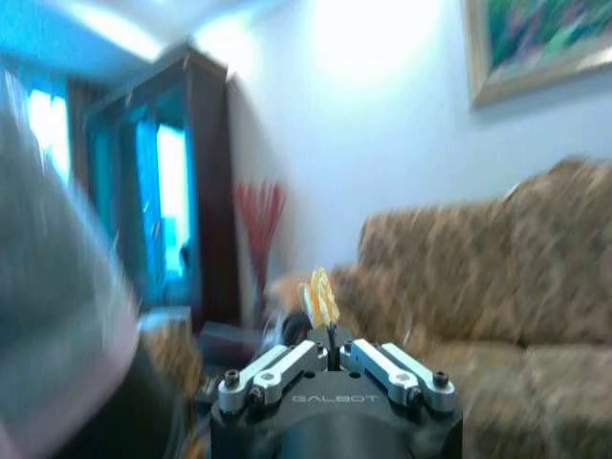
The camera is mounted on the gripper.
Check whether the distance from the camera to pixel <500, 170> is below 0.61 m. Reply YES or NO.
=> NO
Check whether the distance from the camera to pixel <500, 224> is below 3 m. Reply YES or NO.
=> YES
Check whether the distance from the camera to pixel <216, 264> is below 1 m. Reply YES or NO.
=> NO
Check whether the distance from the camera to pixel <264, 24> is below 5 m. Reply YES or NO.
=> YES
